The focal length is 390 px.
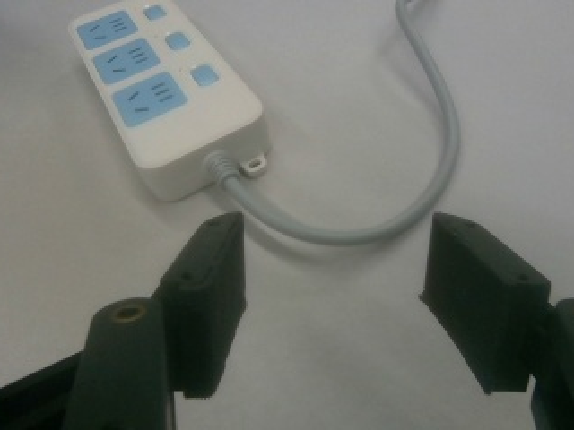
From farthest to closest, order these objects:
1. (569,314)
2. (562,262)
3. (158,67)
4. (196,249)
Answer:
(158,67) → (562,262) → (196,249) → (569,314)

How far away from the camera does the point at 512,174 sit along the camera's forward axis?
20.0cm

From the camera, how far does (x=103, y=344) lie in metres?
0.062

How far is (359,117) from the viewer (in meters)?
0.234

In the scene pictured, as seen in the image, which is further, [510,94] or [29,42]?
[29,42]

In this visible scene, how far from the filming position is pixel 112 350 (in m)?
0.061

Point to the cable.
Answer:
[354,232]

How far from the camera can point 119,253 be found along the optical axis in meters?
0.199

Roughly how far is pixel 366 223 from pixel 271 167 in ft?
0.205

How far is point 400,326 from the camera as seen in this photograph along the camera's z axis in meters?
0.165

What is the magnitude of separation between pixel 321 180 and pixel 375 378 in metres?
0.103

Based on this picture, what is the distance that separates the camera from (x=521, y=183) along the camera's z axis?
0.197m

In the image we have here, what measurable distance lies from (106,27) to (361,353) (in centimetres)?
25.5

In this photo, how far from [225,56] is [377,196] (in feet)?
0.518

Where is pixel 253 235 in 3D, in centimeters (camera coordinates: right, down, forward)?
(-1.6, 1.0, 19.6)

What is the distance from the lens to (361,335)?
164 millimetres

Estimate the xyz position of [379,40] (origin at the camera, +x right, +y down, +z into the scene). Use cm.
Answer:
(6.5, -12.4, 27.2)

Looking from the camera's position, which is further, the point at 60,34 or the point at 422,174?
the point at 60,34
